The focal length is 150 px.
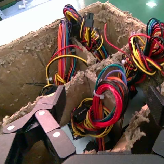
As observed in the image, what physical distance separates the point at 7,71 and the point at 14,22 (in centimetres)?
64.2

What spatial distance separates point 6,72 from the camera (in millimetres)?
244

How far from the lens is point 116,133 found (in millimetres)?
205

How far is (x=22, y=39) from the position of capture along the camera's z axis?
23.2cm

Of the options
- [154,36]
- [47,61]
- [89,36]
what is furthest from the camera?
[47,61]

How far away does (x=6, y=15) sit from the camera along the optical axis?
4.534 ft

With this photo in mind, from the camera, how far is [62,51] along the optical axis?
0.705 feet

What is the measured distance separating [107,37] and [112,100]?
0.519 ft

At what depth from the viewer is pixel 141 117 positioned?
0.517ft

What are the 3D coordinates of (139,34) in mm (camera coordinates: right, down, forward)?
(66, -54, 167)

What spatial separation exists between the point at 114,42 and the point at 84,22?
84 mm

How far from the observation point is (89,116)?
7.69 inches

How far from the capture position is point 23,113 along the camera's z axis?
0.19m

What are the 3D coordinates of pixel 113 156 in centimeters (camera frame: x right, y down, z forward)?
(1.4, 3.3, 6.5)

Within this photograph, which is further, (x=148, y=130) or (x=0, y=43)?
(x=0, y=43)

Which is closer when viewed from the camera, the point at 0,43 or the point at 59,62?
the point at 59,62

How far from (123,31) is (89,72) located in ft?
0.31

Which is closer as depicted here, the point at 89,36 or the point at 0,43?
the point at 89,36

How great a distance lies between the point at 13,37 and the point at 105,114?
0.66 metres

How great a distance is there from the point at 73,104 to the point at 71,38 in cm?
10.2

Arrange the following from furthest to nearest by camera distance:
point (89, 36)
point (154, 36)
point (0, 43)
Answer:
point (0, 43) → point (89, 36) → point (154, 36)

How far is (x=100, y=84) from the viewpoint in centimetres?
17.1

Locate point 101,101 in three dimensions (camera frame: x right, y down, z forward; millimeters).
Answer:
(25, 25, 187)
